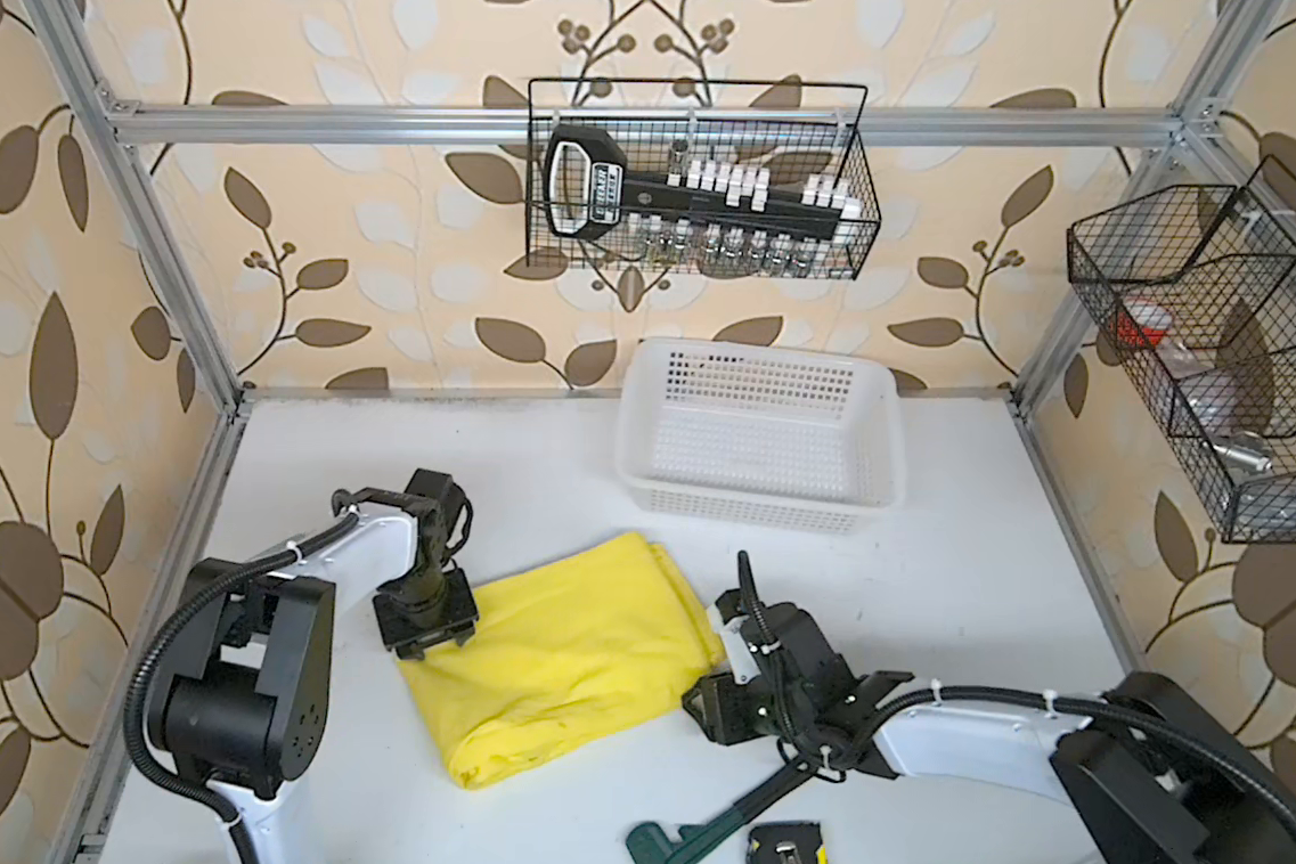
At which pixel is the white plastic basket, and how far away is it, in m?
(735, 431), 1.183 m
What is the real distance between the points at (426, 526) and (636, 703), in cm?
31.8
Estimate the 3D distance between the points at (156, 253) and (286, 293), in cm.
16.1
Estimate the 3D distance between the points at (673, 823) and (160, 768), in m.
0.521
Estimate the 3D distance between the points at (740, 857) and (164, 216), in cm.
99.6
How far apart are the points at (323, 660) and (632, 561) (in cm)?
51.0
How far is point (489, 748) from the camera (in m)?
0.838
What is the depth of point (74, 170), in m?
0.927
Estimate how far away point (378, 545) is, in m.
0.656
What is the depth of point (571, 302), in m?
1.142
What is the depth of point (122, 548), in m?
1.005
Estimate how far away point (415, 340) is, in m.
1.193
